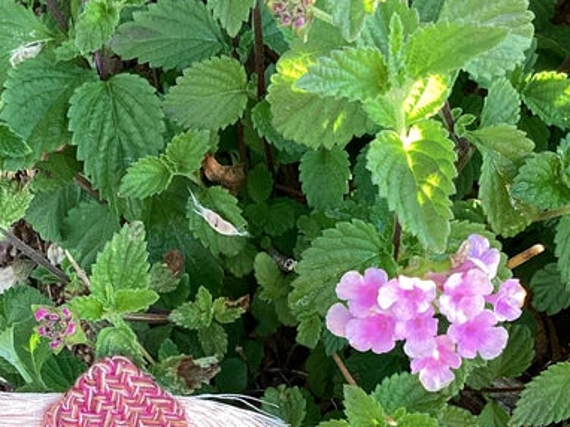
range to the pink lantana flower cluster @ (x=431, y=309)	0.31 m
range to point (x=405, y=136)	0.30 m
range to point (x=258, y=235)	0.38 m
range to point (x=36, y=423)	0.34 m
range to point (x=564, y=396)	0.35 m
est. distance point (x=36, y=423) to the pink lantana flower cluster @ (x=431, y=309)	0.08 m
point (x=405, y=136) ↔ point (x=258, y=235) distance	0.08 m
